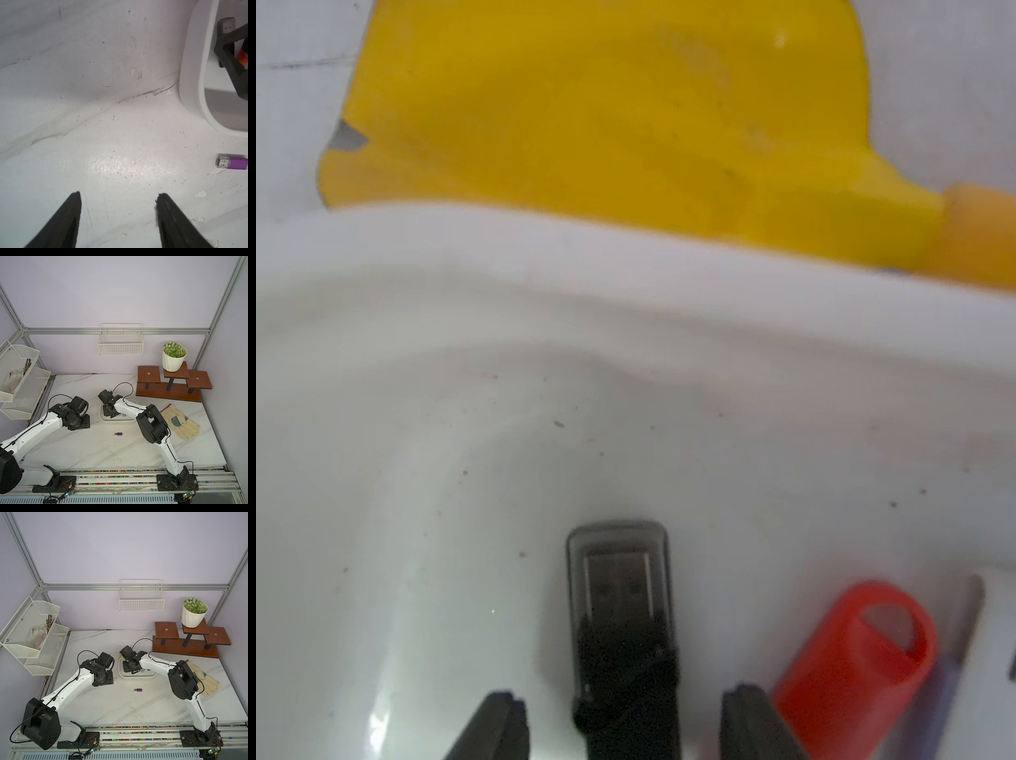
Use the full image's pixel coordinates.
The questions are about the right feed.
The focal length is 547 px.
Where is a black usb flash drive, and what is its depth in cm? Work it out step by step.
Location: (626, 647)
Edge pixels: (575, 681), (679, 677)
Apparent span = √((679 - 575)² + (681 - 677)²) = 104 px
True span ≈ 1.9 cm
Distance from the camera = focal length × true span / apparent span = 547 × 1.9 / 104 = 10.0 cm
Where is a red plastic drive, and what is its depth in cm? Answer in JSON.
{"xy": [854, 663], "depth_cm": 9.4}
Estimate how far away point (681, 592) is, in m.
0.105
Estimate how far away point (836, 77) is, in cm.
9.9
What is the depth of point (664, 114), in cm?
9.9
